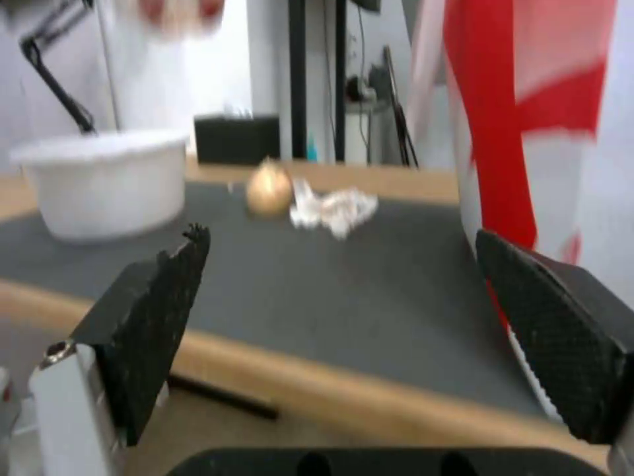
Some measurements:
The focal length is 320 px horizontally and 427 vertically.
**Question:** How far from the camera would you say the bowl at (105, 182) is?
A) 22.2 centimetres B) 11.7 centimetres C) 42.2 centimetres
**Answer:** C) 42.2 centimetres

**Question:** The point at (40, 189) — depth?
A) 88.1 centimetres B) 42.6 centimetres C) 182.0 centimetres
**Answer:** B) 42.6 centimetres

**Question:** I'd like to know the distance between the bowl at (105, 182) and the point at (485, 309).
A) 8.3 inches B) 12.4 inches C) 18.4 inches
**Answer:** C) 18.4 inches

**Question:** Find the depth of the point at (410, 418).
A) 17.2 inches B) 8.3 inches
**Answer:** B) 8.3 inches

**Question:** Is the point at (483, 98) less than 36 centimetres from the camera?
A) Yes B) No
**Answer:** A) Yes

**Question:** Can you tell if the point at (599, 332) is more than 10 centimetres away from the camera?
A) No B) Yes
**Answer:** A) No

